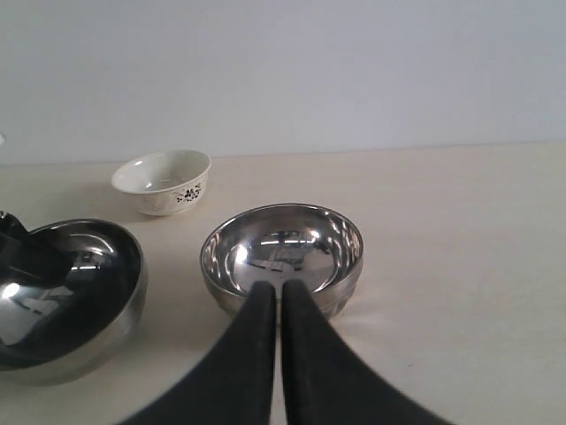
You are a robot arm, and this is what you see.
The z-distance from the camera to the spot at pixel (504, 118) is sixty-five centimetres.
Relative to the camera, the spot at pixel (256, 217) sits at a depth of forty-two centimetres.
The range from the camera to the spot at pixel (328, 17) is sixty centimetres.
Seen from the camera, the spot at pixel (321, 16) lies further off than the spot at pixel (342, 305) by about twenty-four centimetres.
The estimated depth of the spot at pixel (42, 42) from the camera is sixty-five centimetres.
